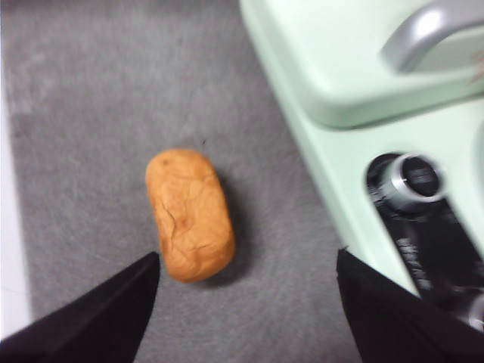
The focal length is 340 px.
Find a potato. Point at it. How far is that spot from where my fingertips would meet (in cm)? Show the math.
Where the fingertips would meet: pixel (250, 262), depth ≈ 12.3 cm
Potato: pixel (185, 193), depth ≈ 21.5 cm
Ahead = object depth - fingertip depth = 21.5 - 12.3 = 9.2 cm
Right of the fingertips ≈ -4.1 cm
Down from the fingertips ≈ -2.2 cm
Distance = sqrt(ahead^2 + right^2 + down^2) = sqrt(9.2^2 + (-4.1)^2 + (-2.2)^2) = 10.3 cm
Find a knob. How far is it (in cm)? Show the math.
Pixel: (411, 184)
Edge pixels: (396, 158), (425, 208)
Apparent size = sqrt((425 - 396)^2 + (208 - 158)^2) = 58 px
True size ≈ 3.4 cm
Distance = focal length * true size / apparent size = 340 * 3.4 / 58 = 19.9 cm
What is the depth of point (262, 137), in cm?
29.1
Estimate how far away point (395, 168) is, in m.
0.20
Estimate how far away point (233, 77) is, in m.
0.31
